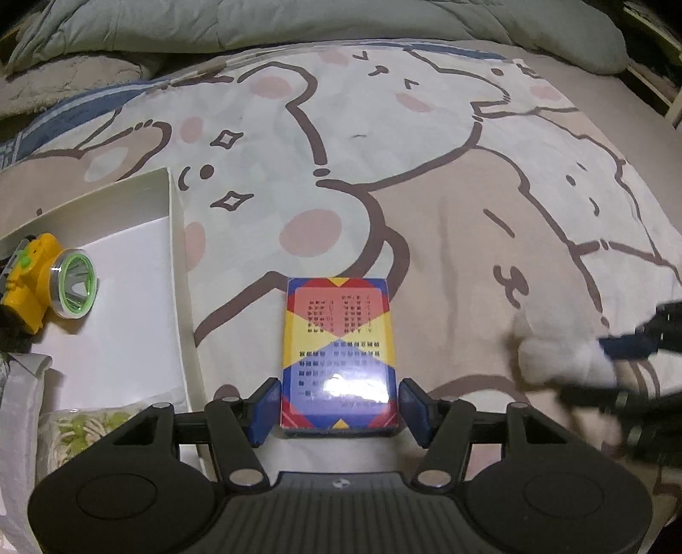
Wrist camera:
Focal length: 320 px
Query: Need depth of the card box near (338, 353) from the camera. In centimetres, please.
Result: Around 15.6 centimetres.
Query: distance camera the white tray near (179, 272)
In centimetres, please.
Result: Around 18.1 centimetres.
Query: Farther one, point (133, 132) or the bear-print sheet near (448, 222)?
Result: Point (133, 132).
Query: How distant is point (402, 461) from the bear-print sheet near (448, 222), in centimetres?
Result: Around 17.6 centimetres.
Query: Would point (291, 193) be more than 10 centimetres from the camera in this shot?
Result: Yes.
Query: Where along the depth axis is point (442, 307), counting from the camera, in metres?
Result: Around 0.200 metres.
